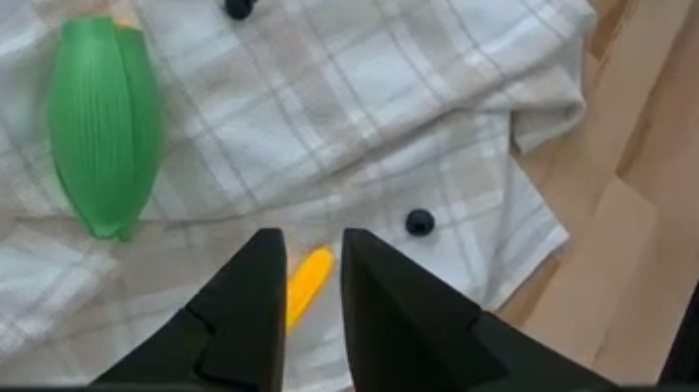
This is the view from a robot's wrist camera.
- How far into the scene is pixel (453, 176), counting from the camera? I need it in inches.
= 14.3
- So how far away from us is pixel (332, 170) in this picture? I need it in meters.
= 0.324
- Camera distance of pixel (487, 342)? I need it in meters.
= 0.070
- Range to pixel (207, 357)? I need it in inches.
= 2.5
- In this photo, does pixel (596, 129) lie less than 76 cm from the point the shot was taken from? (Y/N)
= Y
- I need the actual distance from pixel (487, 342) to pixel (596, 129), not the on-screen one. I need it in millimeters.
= 381
